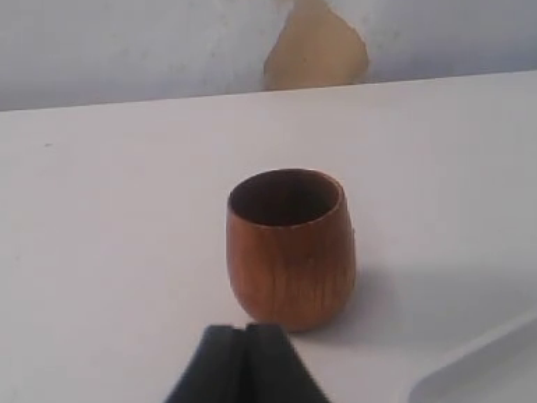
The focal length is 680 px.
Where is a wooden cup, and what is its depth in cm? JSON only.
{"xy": [292, 244], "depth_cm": 36.0}
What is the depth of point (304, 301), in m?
0.377
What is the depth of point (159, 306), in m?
0.445
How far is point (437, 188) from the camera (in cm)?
53.5
